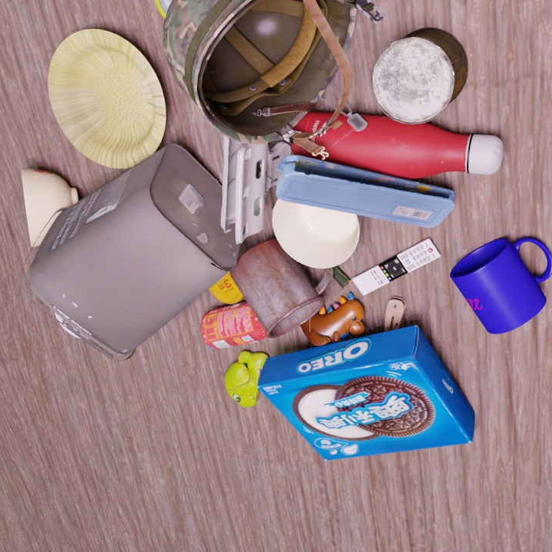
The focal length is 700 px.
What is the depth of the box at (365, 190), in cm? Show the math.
Edges: (280, 176), (453, 208)
Physical span across the view ~ 20.3 cm
Span in the image = sqrt((453 - 280)**2 + (208 - 176)**2) = 176 px
Distance = focal length * physical span / span in the image = 700 * 20.3 / 176 = 80.7 cm
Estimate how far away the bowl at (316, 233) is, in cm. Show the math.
Edges: (271, 222), (359, 240)
Physical span across the view ~ 11.4 cm
Span in the image = sqrt((359 - 271)**2 + (240 - 222)**2) = 90 px
Distance = focal length * physical span / span in the image = 700 * 11.4 / 90 = 88.7 cm
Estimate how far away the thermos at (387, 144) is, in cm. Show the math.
Edges: (296, 127), (502, 162)
Physical span across the view ~ 24.2 cm
Span in the image = sqrt((502 - 296)**2 + (162 - 127)**2) = 209 px
Distance = focal length * physical span / span in the image = 700 * 24.2 / 209 = 81.1 cm
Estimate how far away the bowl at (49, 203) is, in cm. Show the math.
Edges: (34, 169), (34, 248)
Physical span across the view ~ 11.8 cm
Span in the image = 248 - 169 = 79 px
Distance = focal length * physical span / span in the image = 700 * 11.8 / 79 = 104.6 cm
